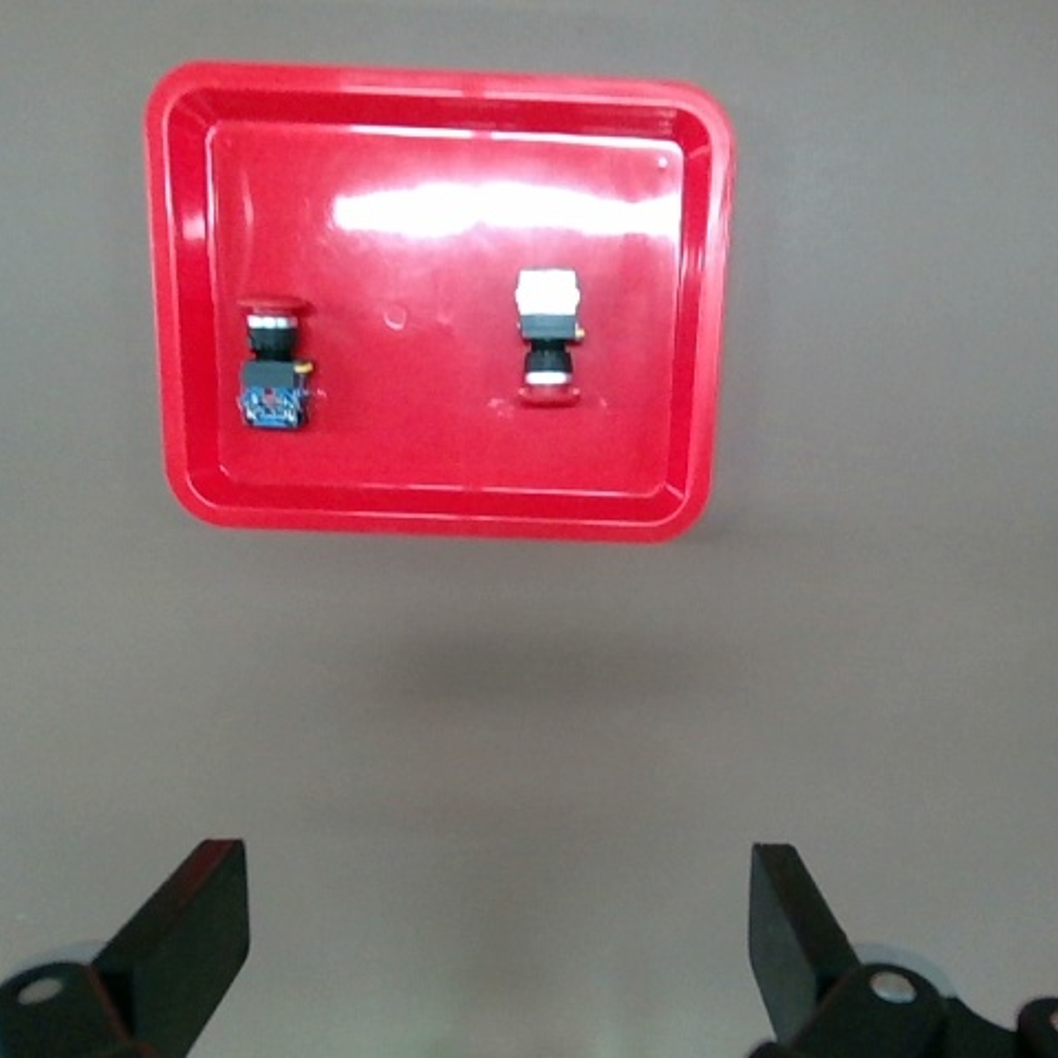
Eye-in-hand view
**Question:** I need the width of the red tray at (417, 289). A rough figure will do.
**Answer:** 33 cm

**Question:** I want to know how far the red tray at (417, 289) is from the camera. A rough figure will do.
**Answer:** 52 cm

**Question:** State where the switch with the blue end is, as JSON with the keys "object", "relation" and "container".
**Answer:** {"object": "switch with the blue end", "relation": "in", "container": "red tray"}

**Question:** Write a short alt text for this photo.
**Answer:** Two push-button switches with red mushroom heads lie in a red tray in front of an open gripper.

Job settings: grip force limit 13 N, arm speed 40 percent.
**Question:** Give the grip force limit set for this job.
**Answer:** 13 N

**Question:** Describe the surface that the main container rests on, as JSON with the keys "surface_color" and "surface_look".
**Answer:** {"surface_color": "grey", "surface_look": "plain and smooth"}

